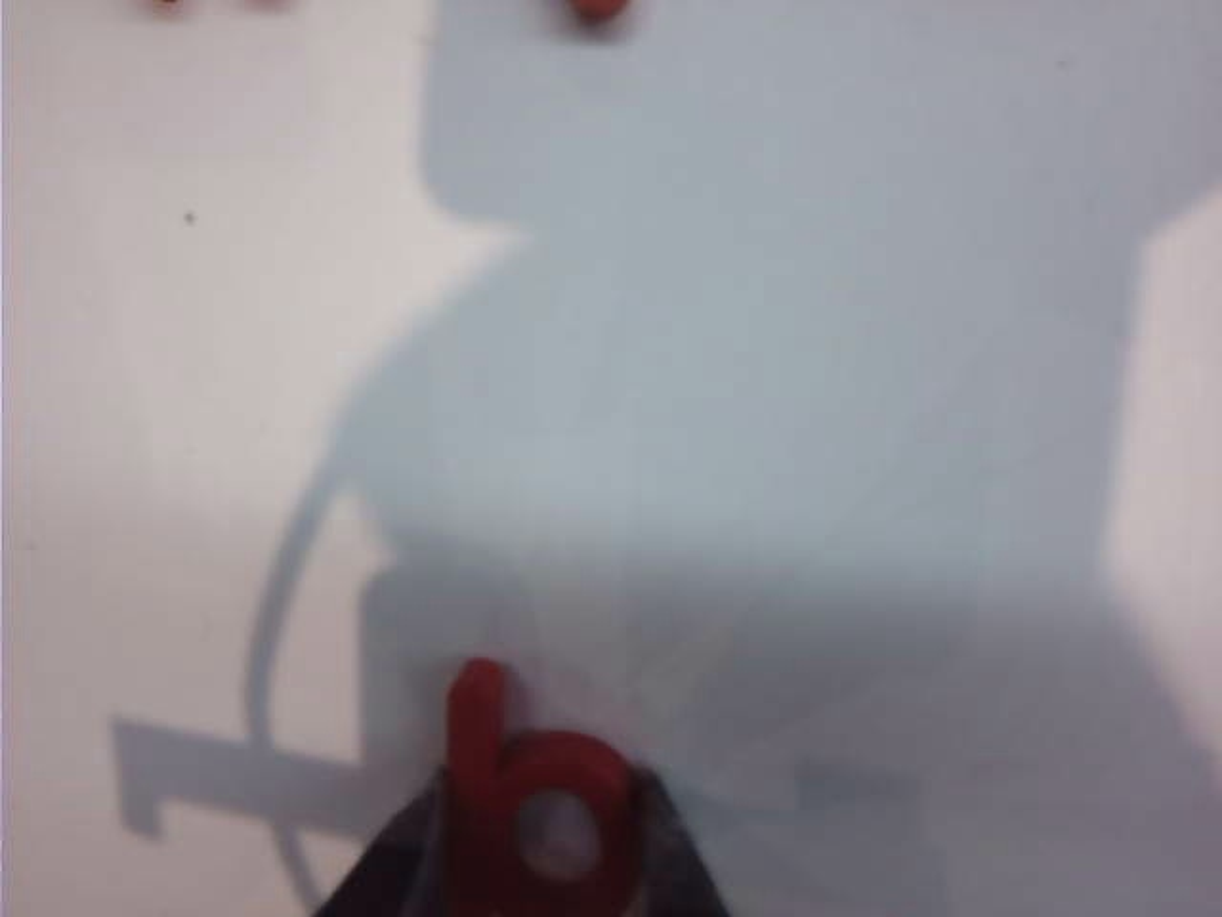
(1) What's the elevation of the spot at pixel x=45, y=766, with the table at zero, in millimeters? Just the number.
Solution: 0
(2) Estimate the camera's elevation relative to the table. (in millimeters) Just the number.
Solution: 87
